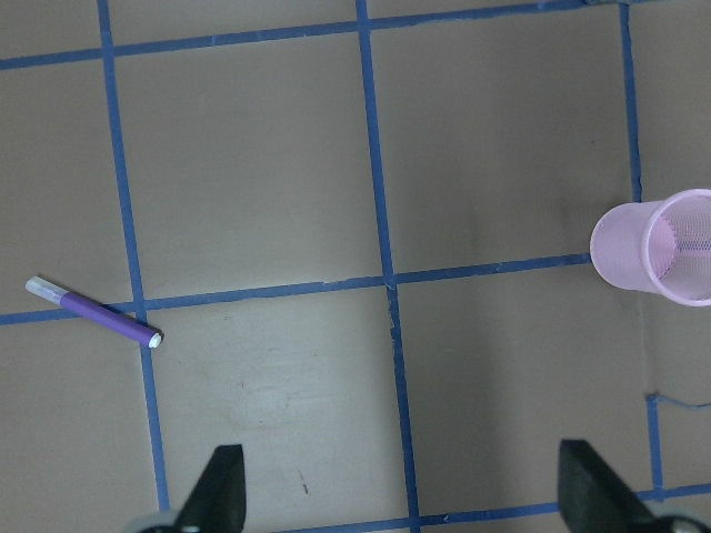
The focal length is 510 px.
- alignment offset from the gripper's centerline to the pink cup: 28.2 cm right; 4.3 cm up
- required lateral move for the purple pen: left
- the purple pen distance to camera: 47.9 cm
